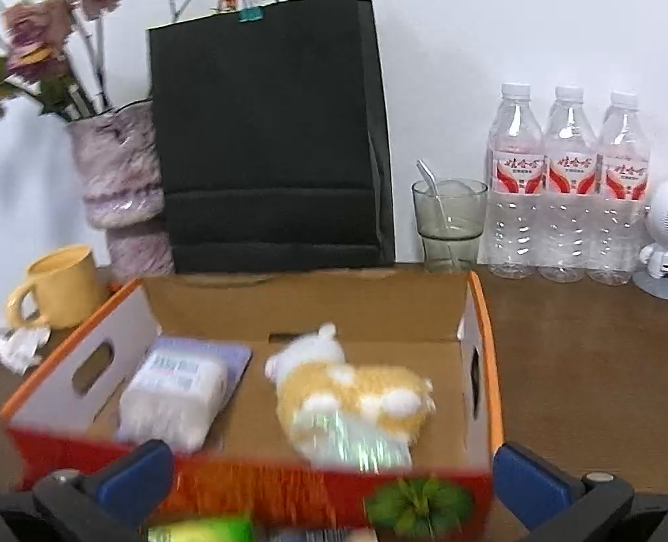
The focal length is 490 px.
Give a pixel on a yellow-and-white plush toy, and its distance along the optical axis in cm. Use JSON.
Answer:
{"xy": [353, 390], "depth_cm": 30.8}

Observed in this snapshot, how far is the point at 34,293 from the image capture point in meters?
0.535

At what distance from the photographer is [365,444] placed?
0.847 ft

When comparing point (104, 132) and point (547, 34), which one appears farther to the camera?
point (104, 132)

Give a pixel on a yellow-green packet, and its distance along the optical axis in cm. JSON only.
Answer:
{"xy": [201, 540], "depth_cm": 24.6}

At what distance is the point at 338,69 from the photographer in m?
0.451

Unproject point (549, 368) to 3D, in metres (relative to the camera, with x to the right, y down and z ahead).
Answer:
(0.190, 0.082, 0.398)

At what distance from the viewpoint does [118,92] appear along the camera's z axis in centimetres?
64.1

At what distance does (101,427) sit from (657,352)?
1.701ft

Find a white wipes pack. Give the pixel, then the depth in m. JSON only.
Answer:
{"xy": [174, 393], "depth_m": 0.322}

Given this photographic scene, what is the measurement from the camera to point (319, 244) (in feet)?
1.758

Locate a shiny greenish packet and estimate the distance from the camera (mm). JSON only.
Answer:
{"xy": [353, 440], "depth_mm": 258}

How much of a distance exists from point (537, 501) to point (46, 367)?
1.196ft

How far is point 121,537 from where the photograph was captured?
62mm

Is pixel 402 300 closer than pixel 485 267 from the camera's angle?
Yes

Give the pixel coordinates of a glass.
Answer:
(449,222)

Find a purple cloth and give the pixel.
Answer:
(237,358)

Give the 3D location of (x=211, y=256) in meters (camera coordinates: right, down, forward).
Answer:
(-0.145, -0.019, 0.575)

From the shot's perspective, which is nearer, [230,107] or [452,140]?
[230,107]

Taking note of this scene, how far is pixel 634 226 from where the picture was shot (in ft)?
1.641

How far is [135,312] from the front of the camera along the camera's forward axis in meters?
0.468

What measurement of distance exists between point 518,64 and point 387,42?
0.506ft

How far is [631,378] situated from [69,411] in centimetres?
48.3
